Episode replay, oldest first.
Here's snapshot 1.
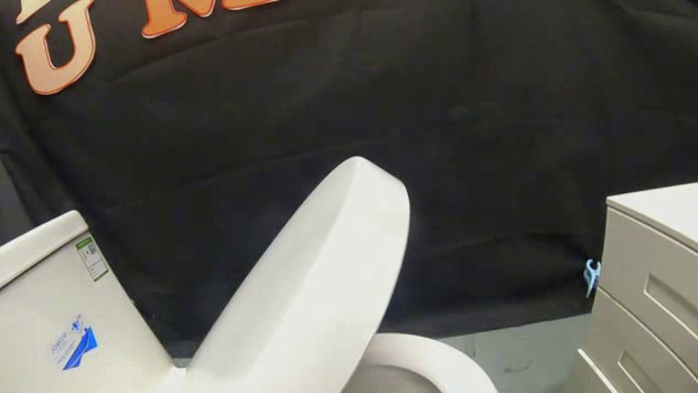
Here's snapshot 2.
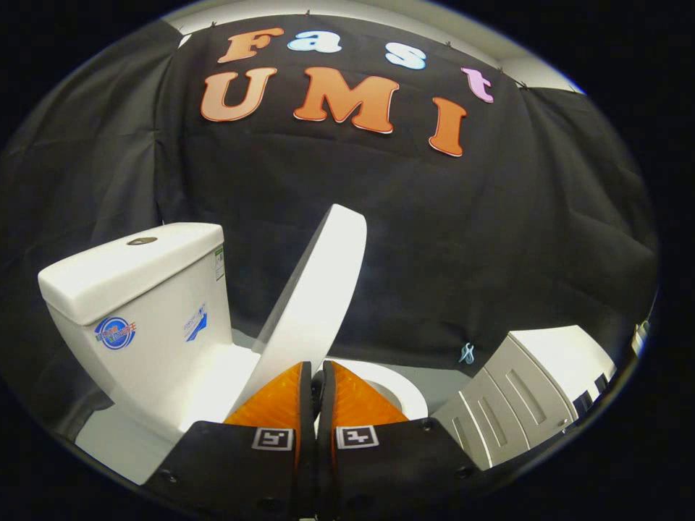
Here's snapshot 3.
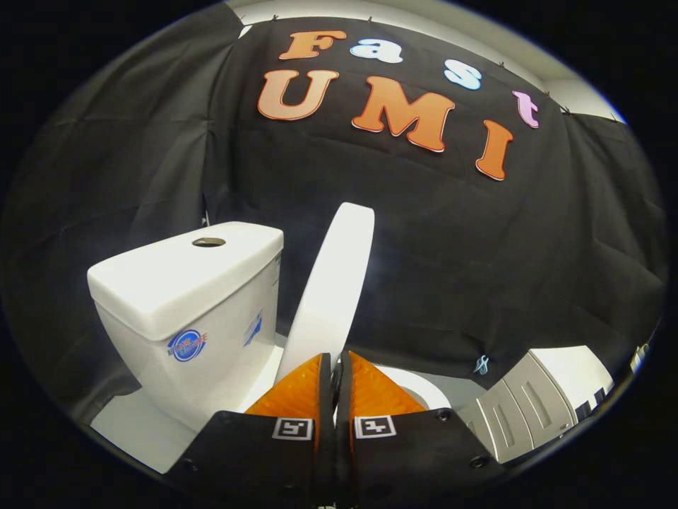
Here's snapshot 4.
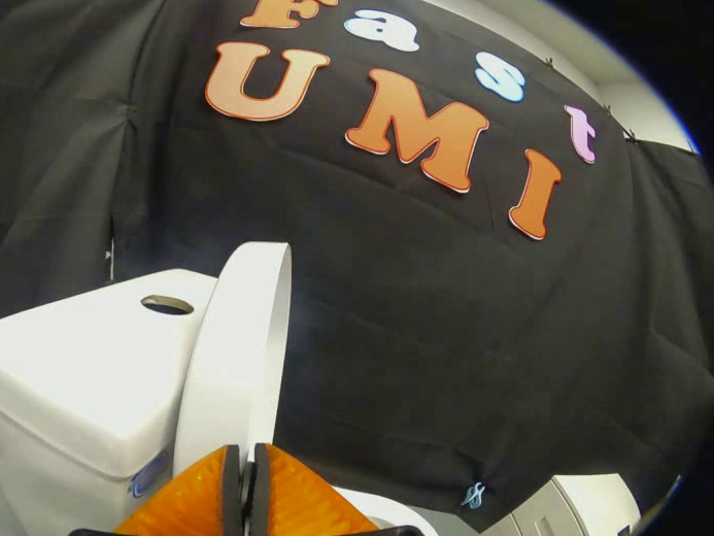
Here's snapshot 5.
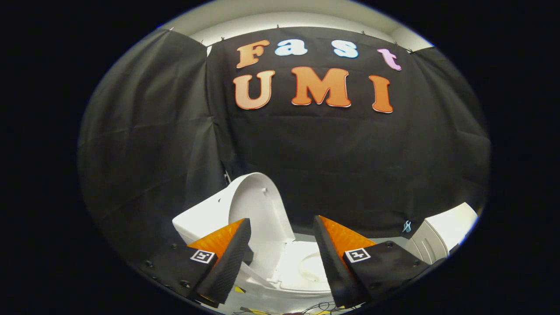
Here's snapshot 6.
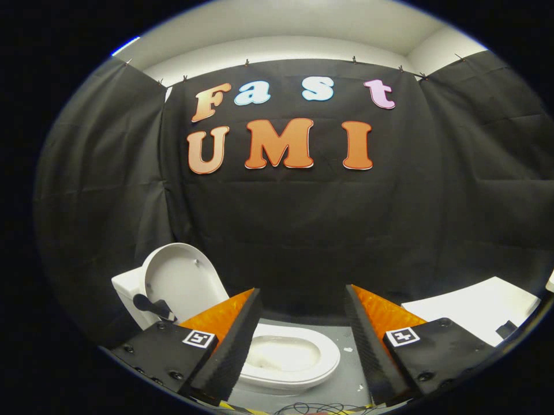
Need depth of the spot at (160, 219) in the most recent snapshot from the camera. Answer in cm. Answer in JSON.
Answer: {"value_cm": 124.7}
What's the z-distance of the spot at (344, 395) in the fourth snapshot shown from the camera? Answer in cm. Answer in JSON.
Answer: {"value_cm": 112.6}
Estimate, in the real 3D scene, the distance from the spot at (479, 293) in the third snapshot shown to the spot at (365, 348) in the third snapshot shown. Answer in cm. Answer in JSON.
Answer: {"value_cm": 78.3}
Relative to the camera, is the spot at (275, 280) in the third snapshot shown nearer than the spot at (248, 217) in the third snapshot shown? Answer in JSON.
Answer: {"value": true}
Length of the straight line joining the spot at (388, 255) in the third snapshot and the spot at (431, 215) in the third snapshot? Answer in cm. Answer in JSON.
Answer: {"value_cm": 30.0}
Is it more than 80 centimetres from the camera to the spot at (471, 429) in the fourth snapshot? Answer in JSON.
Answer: {"value": true}
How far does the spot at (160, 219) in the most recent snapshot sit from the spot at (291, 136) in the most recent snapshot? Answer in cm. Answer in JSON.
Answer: {"value_cm": 118.3}
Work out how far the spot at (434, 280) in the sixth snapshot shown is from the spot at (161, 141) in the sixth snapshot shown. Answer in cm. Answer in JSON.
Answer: {"value_cm": 250.5}
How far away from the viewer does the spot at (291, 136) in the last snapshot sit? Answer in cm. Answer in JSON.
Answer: {"value_cm": 109.4}
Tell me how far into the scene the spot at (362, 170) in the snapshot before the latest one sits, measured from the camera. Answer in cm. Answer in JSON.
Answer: {"value_cm": 97.9}
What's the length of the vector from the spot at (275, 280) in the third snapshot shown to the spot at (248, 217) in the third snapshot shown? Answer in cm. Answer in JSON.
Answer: {"value_cm": 79.6}
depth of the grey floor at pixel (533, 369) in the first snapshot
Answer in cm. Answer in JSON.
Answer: {"value_cm": 88.4}
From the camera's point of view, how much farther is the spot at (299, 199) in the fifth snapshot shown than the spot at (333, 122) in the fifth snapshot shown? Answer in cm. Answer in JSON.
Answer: {"value_cm": 25.8}
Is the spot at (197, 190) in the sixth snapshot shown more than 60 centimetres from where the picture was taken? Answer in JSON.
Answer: {"value": true}
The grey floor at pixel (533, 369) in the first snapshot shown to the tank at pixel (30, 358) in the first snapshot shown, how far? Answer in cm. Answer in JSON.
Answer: {"value_cm": 123.7}
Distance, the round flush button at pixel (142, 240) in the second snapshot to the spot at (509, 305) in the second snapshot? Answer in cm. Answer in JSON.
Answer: {"value_cm": 168.1}
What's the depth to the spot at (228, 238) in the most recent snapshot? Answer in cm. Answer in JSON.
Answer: {"value_cm": 130.2}
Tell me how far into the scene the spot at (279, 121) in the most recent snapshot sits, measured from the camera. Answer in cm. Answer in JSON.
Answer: {"value_cm": 110.2}
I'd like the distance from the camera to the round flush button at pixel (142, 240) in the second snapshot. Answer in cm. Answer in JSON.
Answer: {"value_cm": 28.4}
